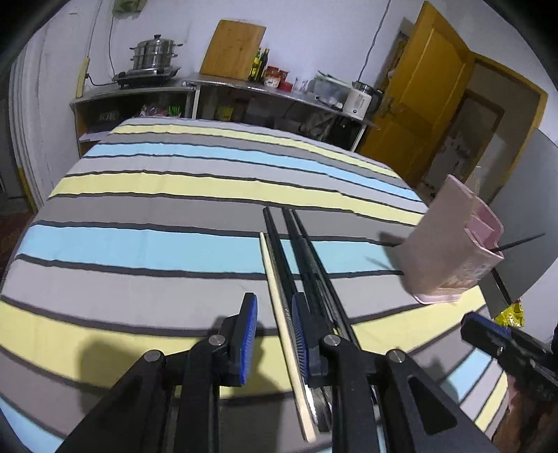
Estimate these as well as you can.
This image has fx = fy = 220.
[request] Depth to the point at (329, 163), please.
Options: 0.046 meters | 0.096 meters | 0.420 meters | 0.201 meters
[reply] 0.420 meters
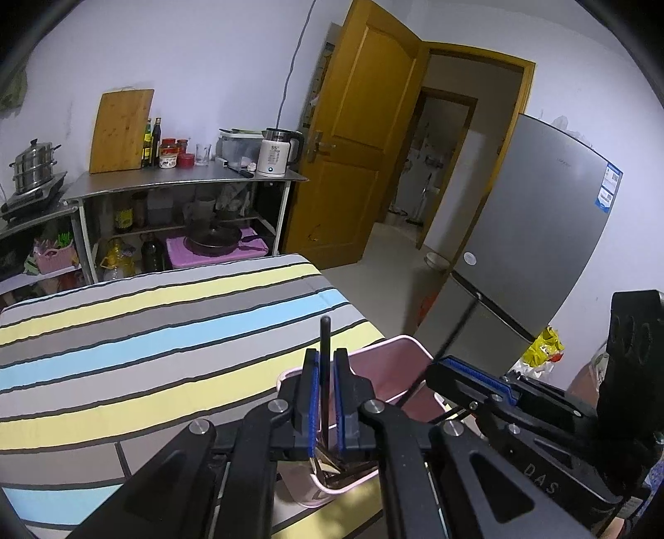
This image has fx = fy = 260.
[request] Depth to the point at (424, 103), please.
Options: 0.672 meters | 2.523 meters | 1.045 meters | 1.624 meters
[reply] 2.523 meters
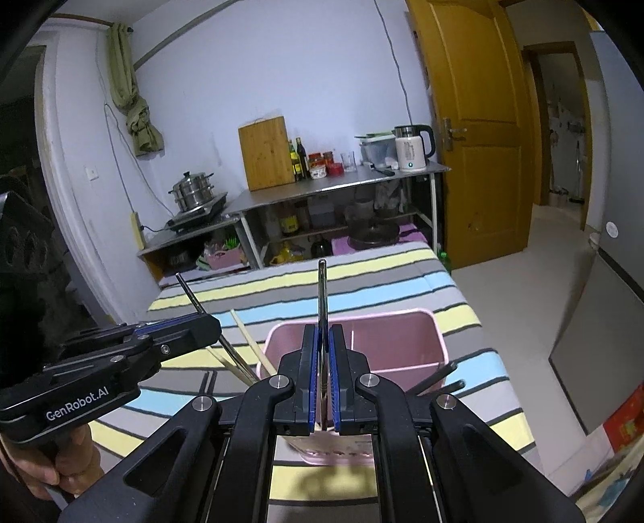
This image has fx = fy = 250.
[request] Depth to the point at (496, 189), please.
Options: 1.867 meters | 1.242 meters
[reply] 1.242 meters
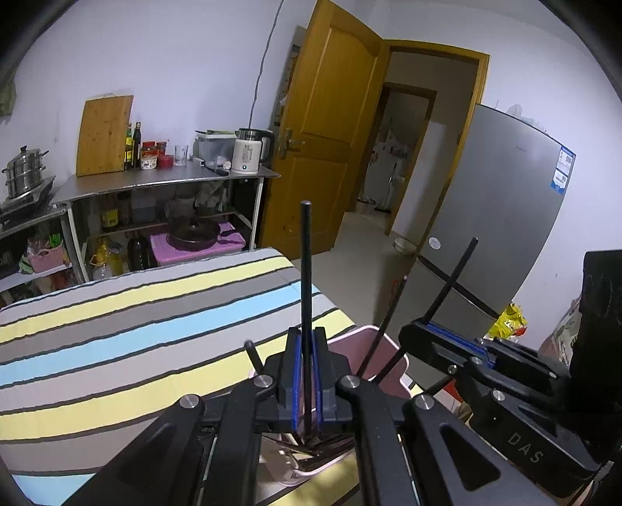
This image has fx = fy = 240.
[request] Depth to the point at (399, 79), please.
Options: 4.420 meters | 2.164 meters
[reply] 2.164 meters
